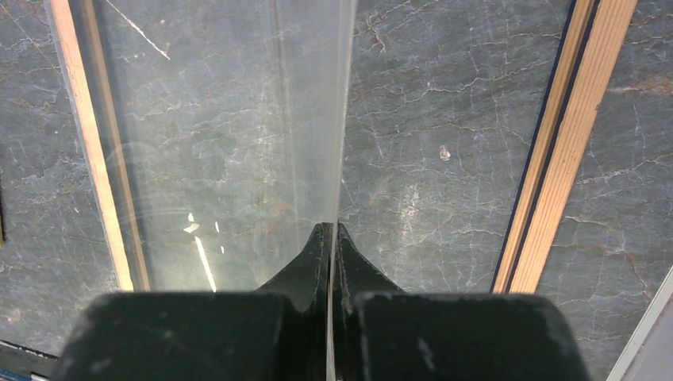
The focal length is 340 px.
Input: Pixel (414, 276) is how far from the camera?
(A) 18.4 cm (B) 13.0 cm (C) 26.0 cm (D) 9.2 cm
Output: C
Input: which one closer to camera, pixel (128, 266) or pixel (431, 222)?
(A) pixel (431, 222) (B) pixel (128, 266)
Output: A
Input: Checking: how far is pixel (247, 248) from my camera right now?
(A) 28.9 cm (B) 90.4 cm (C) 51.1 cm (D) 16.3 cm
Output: A
